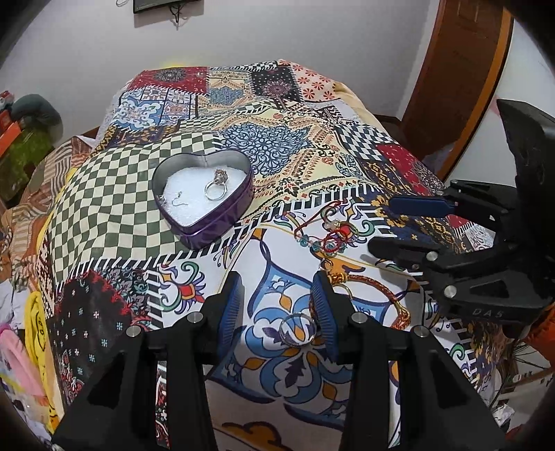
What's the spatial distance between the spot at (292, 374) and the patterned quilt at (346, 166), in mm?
215
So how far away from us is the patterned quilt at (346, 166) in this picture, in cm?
23.3
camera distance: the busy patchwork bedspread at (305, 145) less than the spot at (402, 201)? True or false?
false
